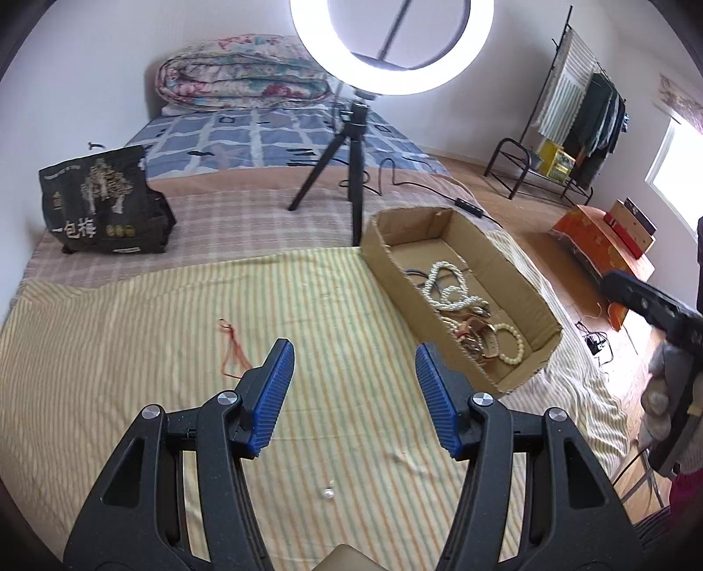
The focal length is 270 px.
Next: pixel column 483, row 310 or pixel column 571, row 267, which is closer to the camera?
Pixel column 483, row 310.
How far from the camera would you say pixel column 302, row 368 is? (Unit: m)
Roughly 0.246 m.
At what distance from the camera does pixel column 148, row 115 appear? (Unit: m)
Roughly 0.674 m.
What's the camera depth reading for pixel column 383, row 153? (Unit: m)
Roughly 0.721 m.
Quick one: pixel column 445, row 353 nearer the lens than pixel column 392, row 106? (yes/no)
Yes.
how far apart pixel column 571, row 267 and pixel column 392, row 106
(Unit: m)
Roughly 1.512 m.
